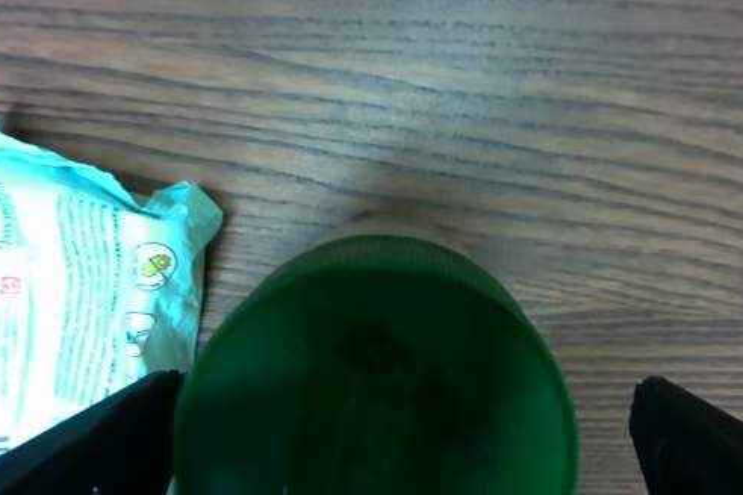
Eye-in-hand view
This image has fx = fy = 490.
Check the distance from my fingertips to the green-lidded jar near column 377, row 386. Around 17 mm
